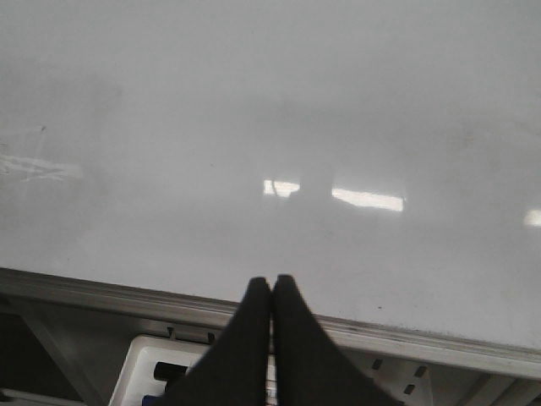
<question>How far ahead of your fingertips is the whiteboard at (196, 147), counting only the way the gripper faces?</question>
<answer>Around 6.9 inches.</answer>
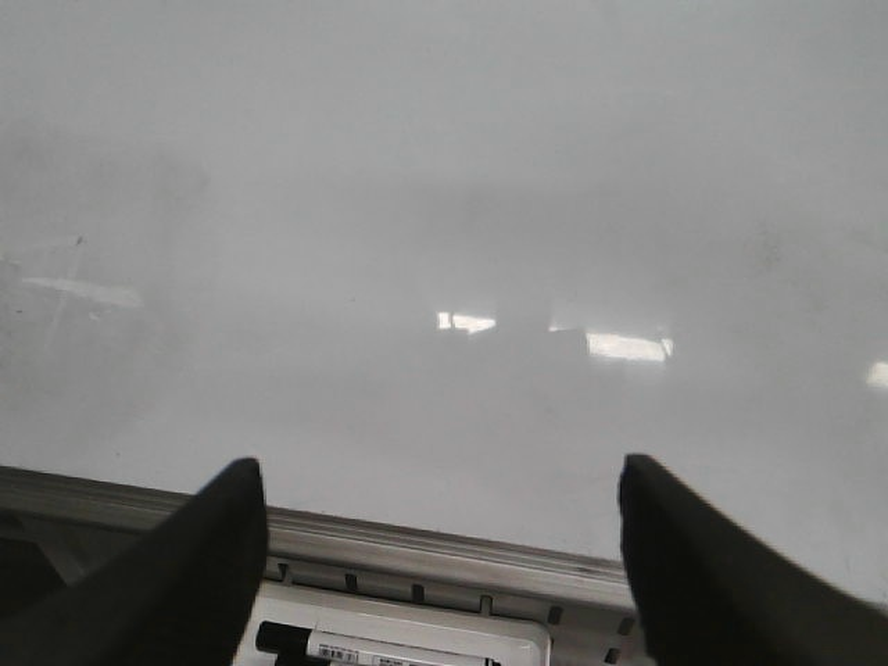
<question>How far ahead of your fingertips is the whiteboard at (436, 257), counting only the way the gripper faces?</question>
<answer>Around 6.6 inches.</answer>
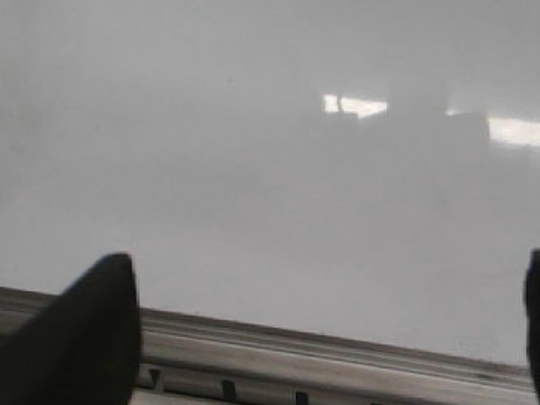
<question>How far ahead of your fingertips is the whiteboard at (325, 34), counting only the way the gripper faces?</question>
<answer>Around 6.6 inches.</answer>
